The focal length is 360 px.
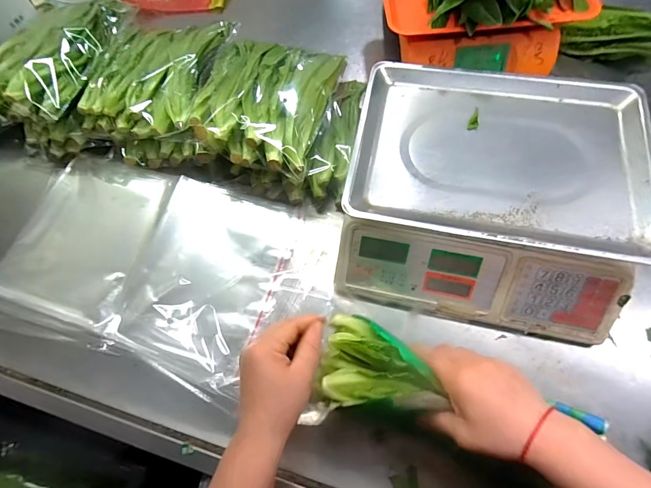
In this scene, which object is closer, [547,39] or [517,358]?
[517,358]

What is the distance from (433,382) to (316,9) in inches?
28.01

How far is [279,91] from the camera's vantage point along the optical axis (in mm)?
487

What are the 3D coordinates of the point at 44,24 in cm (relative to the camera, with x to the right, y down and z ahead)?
(-42.4, -33.1, 53.9)

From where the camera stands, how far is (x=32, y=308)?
0.494 meters

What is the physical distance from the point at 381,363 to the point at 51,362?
0.428 metres

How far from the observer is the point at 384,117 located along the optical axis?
46.7 cm

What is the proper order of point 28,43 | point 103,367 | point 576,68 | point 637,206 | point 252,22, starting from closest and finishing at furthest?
1. point 637,206
2. point 103,367
3. point 28,43
4. point 576,68
5. point 252,22

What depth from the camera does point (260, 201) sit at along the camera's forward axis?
54.4 centimetres

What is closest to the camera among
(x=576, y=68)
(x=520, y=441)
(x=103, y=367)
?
(x=520, y=441)

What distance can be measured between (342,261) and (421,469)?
250 millimetres

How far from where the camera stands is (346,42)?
2.217ft

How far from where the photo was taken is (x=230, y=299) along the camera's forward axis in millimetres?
483

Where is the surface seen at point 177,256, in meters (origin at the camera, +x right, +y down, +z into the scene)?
(-0.213, 0.018, 0.517)

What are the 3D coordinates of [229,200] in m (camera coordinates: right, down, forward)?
(-0.145, -0.065, 0.541)

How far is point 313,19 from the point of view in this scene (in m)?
0.702

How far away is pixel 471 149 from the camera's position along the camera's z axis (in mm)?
455

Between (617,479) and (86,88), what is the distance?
72.1 cm

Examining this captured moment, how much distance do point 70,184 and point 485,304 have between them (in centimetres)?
60.8

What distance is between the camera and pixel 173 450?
1.315 ft

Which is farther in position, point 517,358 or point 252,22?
point 252,22

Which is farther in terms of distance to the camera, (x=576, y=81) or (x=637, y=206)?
(x=576, y=81)

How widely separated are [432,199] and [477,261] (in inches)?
3.53
